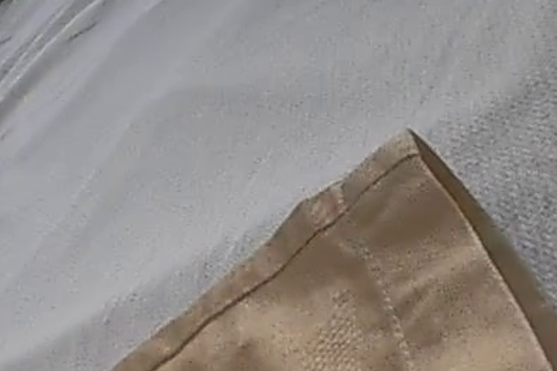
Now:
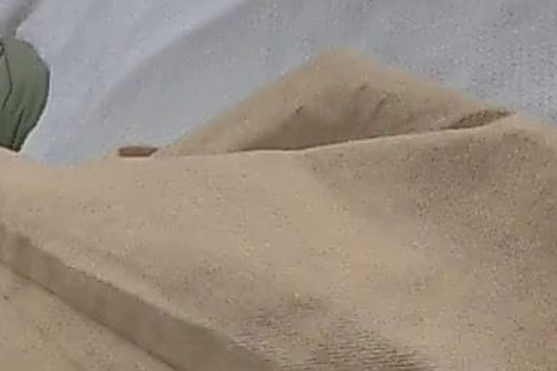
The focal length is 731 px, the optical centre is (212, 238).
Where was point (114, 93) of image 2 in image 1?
out of view
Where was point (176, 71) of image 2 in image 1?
out of view
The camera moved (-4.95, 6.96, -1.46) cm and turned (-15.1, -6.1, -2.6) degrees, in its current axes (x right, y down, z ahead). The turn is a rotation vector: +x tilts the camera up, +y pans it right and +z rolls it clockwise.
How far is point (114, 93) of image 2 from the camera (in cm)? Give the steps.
Same point in image 1: out of view, so can't triangulate
Depth by eye ≈ 40.1 cm
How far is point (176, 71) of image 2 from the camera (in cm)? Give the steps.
Same point in image 1: out of view, so can't triangulate
Depth by eye ≈ 35.4 cm
